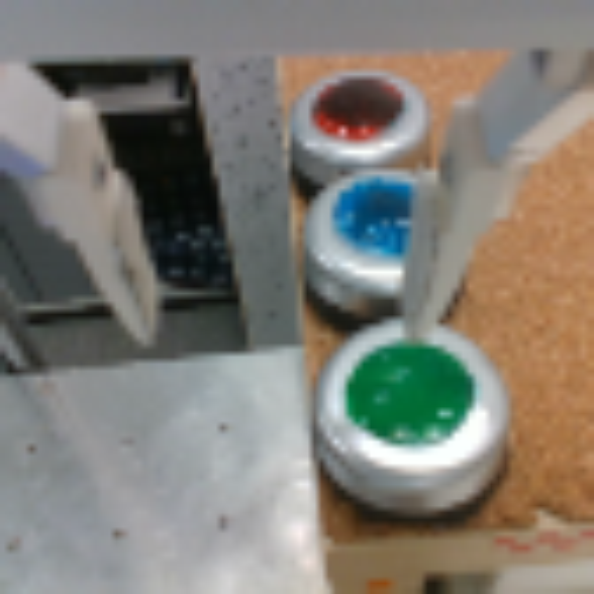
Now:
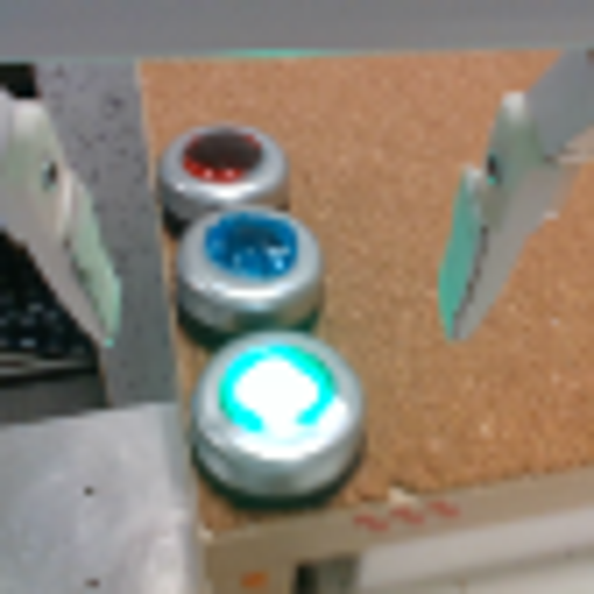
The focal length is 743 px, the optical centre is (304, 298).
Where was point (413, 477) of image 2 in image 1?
[566, 499]
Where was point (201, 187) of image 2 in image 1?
[333, 146]
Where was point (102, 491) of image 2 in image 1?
[235, 430]
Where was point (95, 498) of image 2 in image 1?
[228, 436]
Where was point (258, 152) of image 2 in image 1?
[398, 104]
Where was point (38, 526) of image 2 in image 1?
[175, 462]
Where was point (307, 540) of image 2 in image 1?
[437, 556]
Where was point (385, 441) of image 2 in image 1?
[533, 453]
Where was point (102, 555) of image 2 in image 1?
[233, 495]
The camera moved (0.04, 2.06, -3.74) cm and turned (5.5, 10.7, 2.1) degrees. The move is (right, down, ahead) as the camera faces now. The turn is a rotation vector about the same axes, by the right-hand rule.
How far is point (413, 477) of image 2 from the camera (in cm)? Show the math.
Same point in image 1: (566, 499)
Lens distortion: small
Corrected for the turn = (566, 499) rotated by (-5.5, -10.7, -2.1) degrees = (432, 559)
Parallax in y = 559 - 477 = 82 px
Pixels from centre = 559 - 298 = 261 px
Depth = (focal length * move down - pixels from centre * move ahead) / parallax = (743 * 2.06 - 261 * (-3.74)) / 82 = (1530.58 - (-976.14)) / 82 = 2506.72 / 82 = 30.6 cm
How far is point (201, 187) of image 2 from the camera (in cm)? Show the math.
Same point in image 1: (333, 146)
Lens distortion: small
Corrected for the turn = (333, 146) rotated by (-5.5, -10.7, -2.1) degrees = (190, 220)
Parallax in y = 220 - 187 = 33 px
Pixels from centre = 220 - 298 = -78 px
Depth = (focal length * move down - pixels from centre * move ahead) / parallax = (743 * 2.06 - (-78) * (-3.74)) / 33 = (1530.58 - 291.72) / 33 = 1238.86 / 33 = 37.5 cm
